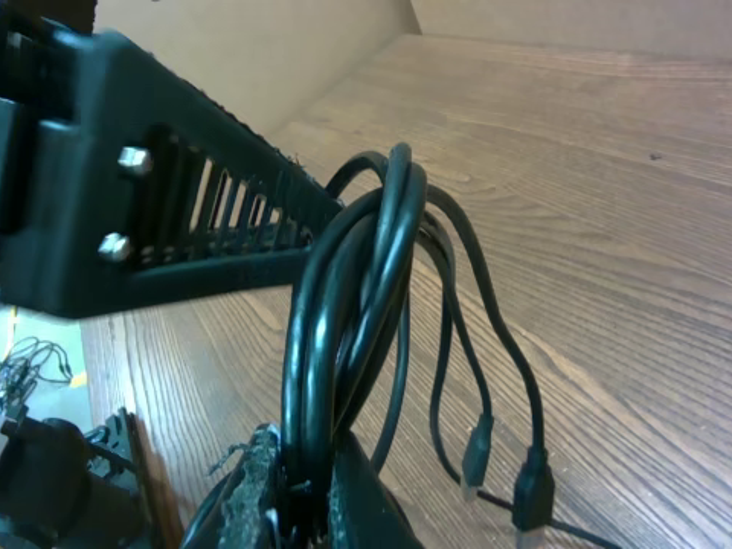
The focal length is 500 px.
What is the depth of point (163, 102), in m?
0.110
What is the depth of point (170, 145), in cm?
11.5
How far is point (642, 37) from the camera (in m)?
0.574
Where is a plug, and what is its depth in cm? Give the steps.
Location: (536, 481)
Endpoints: (514, 496), (553, 499)
Size in the image = sqrt((553 - 514)^2 + (499 - 496)^2) = 39 px
Physical size ≈ 2.5 cm
Depth = focal length * physical size / size in the image = 500 * 2.5 / 39 = 32.1 cm
